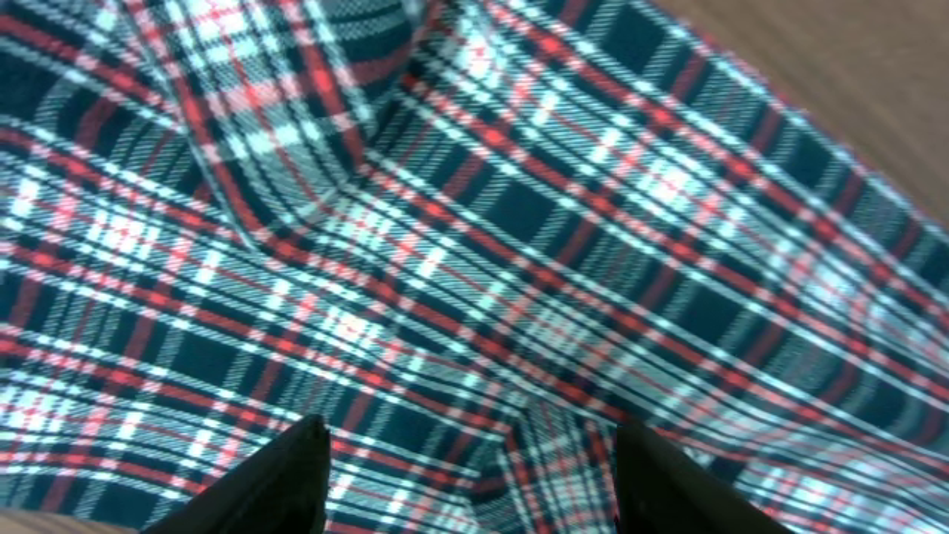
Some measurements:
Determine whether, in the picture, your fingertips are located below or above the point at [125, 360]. Below
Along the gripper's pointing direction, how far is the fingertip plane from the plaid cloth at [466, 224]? Approximately 0.099 metres
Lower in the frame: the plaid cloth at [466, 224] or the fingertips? The fingertips
